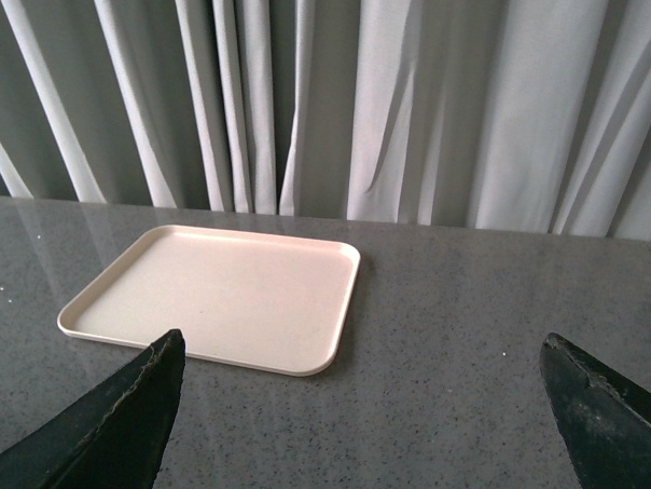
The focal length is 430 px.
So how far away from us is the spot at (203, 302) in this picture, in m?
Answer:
0.489 m
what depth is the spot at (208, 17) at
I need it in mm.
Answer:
531 mm
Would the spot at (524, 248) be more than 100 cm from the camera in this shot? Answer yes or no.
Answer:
no
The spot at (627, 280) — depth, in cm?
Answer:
51.1 cm
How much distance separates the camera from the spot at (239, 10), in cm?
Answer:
51.3 cm
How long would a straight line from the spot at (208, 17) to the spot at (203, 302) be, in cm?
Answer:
34.9 cm
